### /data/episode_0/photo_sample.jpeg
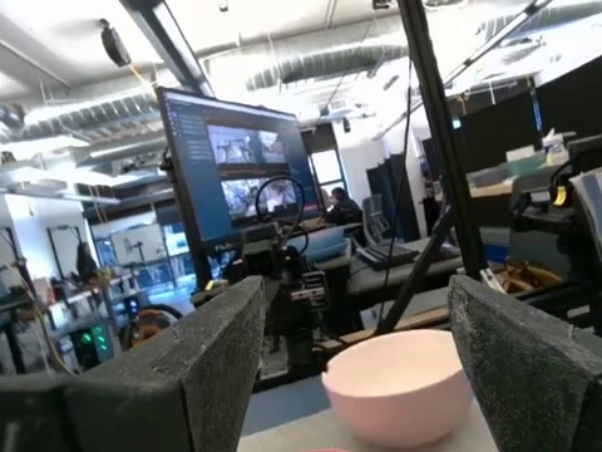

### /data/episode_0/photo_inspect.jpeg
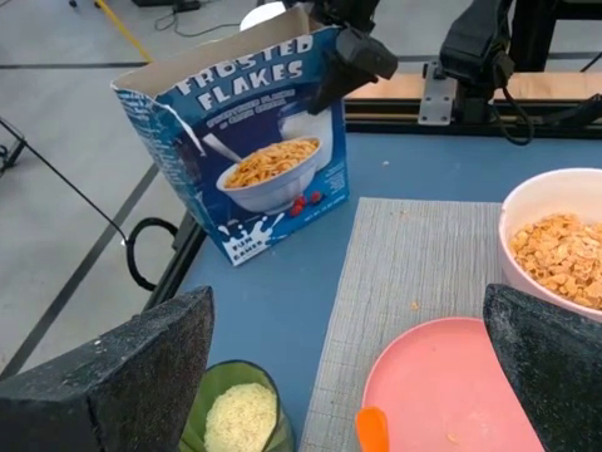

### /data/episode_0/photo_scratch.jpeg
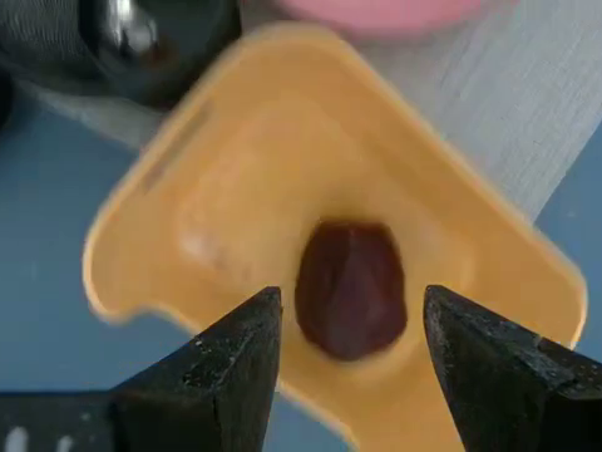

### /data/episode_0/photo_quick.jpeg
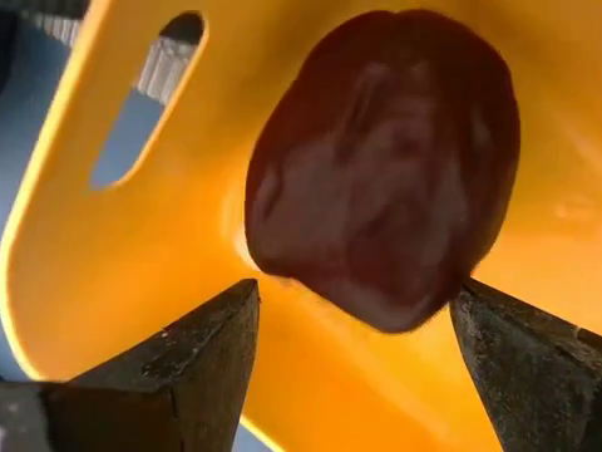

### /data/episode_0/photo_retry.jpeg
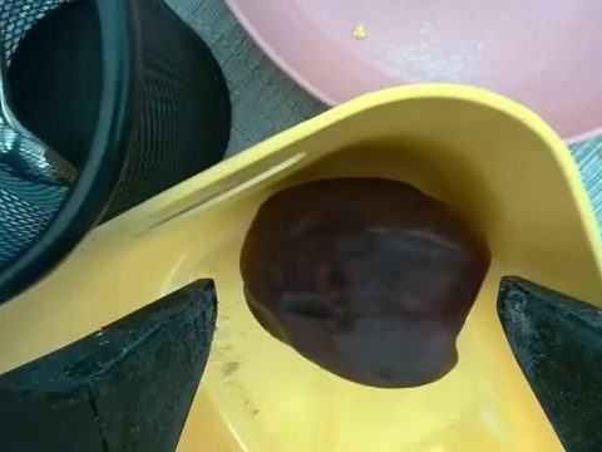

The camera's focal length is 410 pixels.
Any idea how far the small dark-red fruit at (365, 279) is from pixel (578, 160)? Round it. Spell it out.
Eleven centimetres.
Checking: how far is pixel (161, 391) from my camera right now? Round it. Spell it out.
Eight centimetres.
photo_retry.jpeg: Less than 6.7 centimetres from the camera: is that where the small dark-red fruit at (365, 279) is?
No.
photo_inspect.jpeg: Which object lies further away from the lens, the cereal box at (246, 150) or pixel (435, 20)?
Pixel (435, 20).
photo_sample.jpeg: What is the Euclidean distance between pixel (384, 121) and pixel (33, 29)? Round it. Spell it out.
Three hundred eighty-seven centimetres.
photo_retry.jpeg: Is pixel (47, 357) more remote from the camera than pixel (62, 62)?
No.
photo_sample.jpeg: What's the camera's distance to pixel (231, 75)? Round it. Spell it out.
Four hundred six centimetres.
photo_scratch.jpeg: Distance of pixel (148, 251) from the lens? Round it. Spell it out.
Twenty-one centimetres.
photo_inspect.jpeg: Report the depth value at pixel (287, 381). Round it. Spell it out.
Forty-five centimetres.
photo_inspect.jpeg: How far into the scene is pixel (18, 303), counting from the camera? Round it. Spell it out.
One hundred eighty centimetres.
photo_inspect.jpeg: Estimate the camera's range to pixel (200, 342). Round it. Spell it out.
Nine centimetres.
